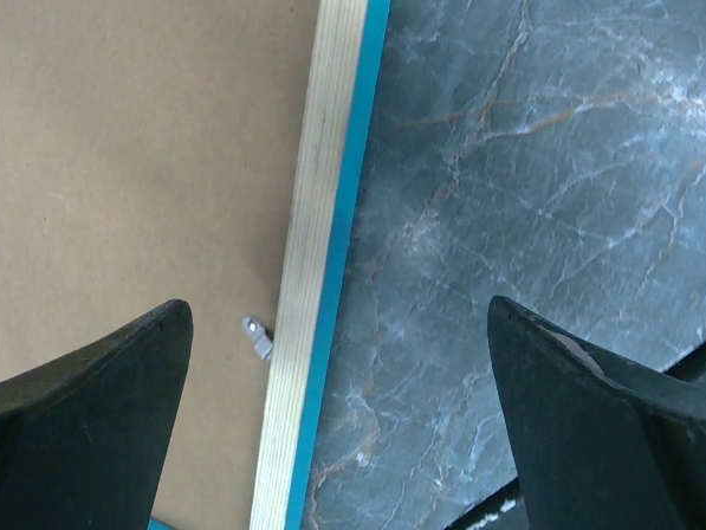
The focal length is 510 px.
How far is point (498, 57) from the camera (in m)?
0.16
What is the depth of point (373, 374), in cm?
19.9
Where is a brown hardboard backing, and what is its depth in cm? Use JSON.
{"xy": [69, 97], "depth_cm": 21.3}
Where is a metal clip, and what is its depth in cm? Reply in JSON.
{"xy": [253, 328], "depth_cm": 21.0}
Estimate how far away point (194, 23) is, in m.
0.19
